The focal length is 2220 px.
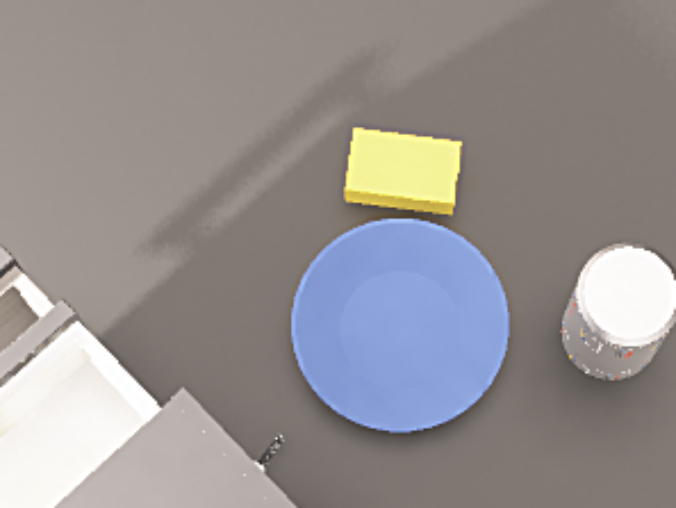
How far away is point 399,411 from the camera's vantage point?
4.809 ft

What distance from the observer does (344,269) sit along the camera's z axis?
149.1 cm

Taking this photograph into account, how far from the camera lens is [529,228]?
1.509m

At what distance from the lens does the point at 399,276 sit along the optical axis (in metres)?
1.498

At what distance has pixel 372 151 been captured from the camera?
4.893 ft
